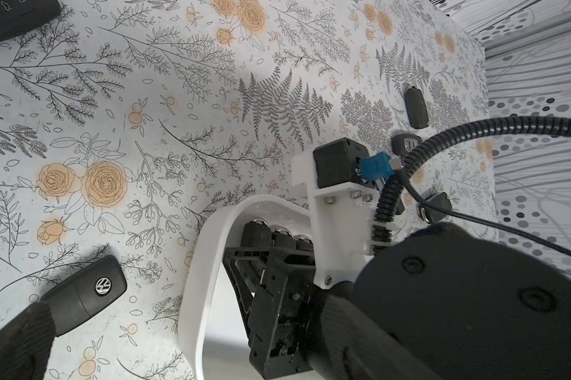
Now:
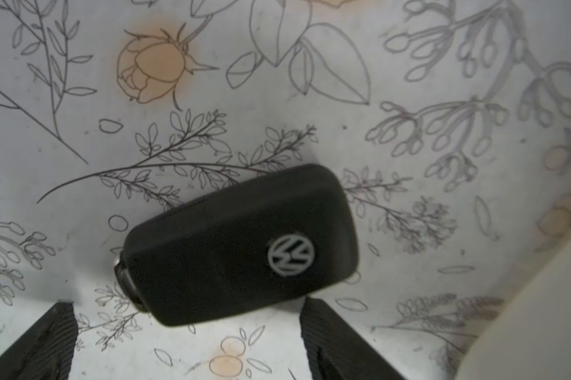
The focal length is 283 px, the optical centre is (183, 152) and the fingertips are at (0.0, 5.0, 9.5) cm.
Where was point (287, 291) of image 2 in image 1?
[105, 302]
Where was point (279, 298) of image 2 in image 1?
[102, 306]
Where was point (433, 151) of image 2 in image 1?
[147, 245]
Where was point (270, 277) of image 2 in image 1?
[97, 296]
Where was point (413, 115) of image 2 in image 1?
[138, 234]
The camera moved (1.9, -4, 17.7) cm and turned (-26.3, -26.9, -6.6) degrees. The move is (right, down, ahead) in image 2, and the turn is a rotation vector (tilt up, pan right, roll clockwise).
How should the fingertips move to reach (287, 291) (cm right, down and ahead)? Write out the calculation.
In image 1: (105, 302)
Lens distortion: small, but non-square pixels can throw off triangulation
Depth ~ 7.8 cm
Right of the camera ~ 2.9 cm
Down from the camera ~ 3.6 cm
Offset = (right, down, depth) - fingertips = (2.9, 3.6, 7.8) - (0.0, 5.0, 9.5) = (2.9, -1.4, -1.7) cm
Between the fingers? no
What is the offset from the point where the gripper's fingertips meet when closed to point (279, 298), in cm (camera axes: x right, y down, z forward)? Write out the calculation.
In image 1: (102, 306)
Lens distortion: small, but non-square pixels can throw off triangulation
Depth ~ 8.0 cm
Right of the camera ~ 2.7 cm
Down from the camera ~ 3.9 cm
Offset = (right, down, depth) - fingertips = (2.7, 3.9, 8.0) - (0.0, 5.0, 9.5) = (2.7, -1.1, -1.5) cm
Between the fingers? maybe
